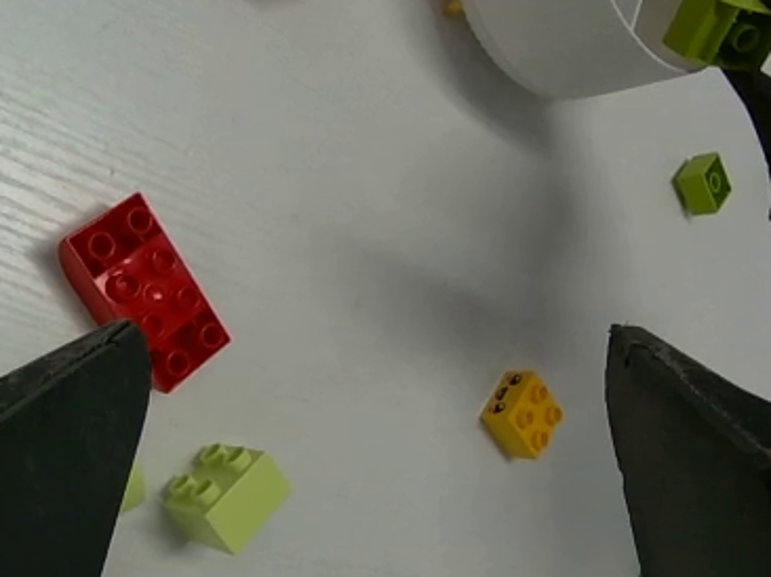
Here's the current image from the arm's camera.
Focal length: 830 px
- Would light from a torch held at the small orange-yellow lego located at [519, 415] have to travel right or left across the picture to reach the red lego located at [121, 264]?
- Left.
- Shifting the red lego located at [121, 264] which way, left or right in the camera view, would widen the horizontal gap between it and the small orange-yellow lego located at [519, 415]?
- Left.
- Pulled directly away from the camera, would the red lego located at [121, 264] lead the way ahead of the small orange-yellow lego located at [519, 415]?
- No.
